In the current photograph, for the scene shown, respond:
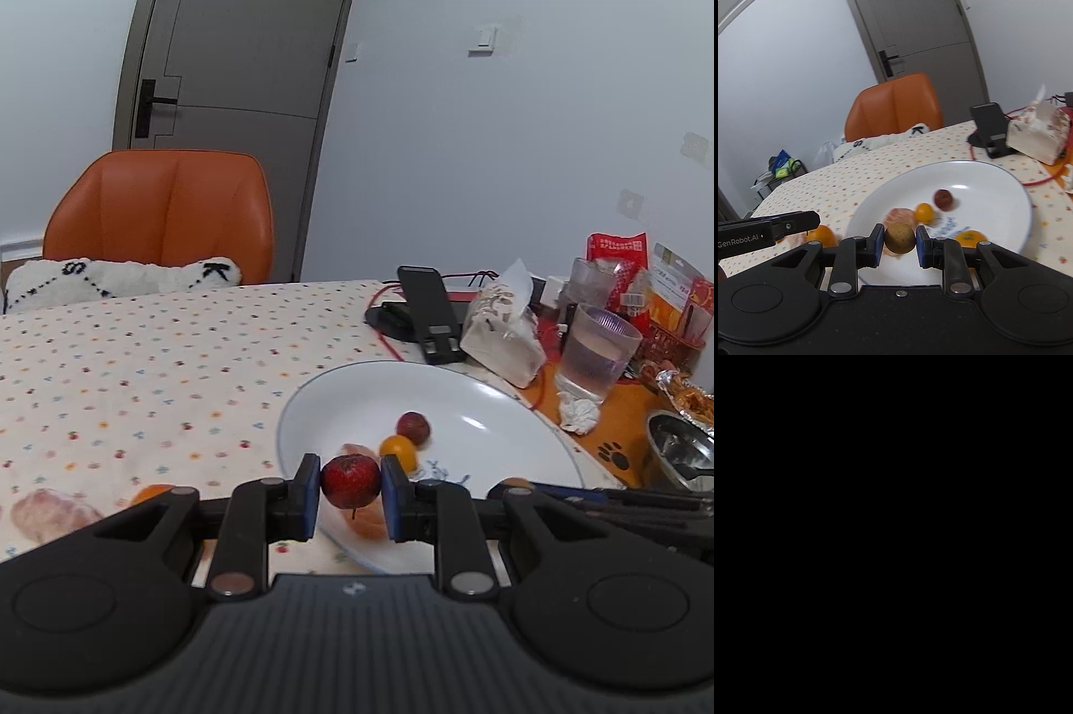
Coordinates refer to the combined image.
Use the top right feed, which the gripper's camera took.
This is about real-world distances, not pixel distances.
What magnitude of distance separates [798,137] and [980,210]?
1.955 m

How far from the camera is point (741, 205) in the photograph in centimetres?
227.3

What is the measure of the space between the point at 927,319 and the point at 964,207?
211 mm

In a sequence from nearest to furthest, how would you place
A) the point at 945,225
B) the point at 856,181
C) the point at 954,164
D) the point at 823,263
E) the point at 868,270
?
the point at 823,263, the point at 868,270, the point at 945,225, the point at 954,164, the point at 856,181

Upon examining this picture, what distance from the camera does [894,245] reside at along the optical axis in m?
0.121

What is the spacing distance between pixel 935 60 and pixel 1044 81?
37.72 inches

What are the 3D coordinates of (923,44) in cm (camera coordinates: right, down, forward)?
(22.0, -107.0, 138.1)

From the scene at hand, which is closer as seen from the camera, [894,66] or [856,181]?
[856,181]

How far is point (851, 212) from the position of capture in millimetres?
333

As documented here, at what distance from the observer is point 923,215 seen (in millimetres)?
236

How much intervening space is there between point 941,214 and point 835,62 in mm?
1695

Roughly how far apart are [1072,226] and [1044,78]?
3.074 ft

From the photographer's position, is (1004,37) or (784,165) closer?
(1004,37)

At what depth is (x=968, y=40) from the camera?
4.356ft

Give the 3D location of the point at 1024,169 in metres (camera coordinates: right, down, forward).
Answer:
(0.193, -0.013, 0.264)

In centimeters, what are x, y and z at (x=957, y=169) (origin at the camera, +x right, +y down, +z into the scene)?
(8.5, -1.1, 27.1)

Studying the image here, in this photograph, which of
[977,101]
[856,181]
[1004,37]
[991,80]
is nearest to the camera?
[856,181]

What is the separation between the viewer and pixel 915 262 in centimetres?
20.2

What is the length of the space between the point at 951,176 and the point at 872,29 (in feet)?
5.281

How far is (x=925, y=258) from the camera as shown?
93 mm

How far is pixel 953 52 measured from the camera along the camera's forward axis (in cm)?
139.3

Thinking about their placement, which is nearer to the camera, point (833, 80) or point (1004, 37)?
point (1004, 37)

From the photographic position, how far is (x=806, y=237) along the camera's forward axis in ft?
0.936
